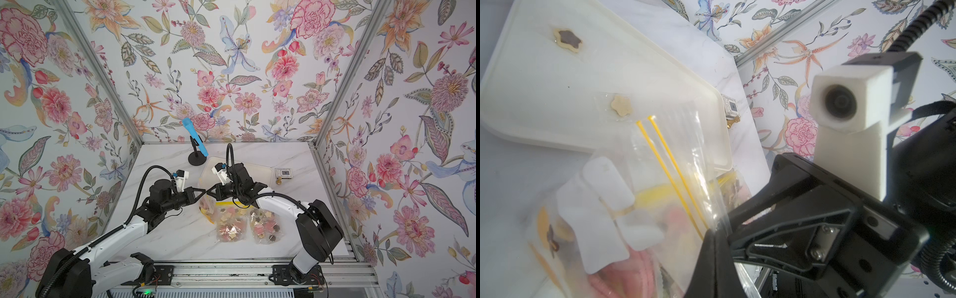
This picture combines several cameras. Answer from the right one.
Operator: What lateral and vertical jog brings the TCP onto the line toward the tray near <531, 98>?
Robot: 19.5cm to the left; 5.0cm up.
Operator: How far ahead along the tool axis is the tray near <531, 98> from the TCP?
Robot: About 11.6cm.
